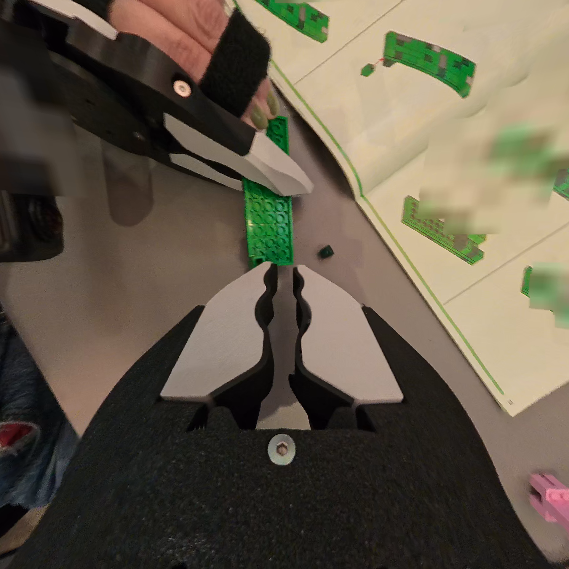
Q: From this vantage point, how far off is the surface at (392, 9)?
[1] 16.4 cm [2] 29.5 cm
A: [1] 16.4 cm
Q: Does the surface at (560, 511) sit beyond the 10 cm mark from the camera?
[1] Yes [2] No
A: [1] Yes
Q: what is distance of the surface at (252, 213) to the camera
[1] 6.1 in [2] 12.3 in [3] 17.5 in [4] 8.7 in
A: [1] 6.1 in
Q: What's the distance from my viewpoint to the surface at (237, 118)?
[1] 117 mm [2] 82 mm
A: [1] 117 mm
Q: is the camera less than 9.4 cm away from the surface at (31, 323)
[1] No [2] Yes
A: [1] No
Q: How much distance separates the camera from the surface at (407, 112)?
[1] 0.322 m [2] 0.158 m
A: [2] 0.158 m
